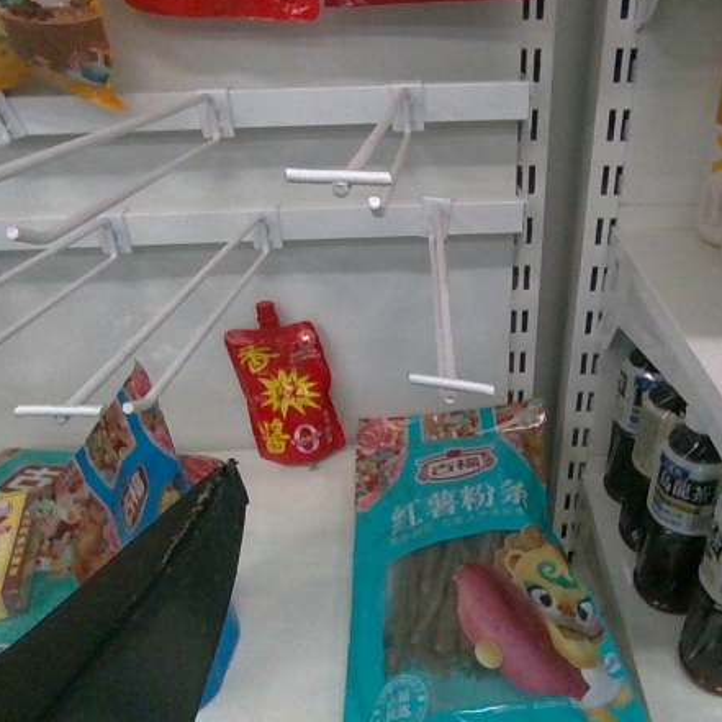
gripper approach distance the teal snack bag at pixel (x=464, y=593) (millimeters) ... 253
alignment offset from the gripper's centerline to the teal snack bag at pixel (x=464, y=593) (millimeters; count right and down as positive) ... (1, 331)
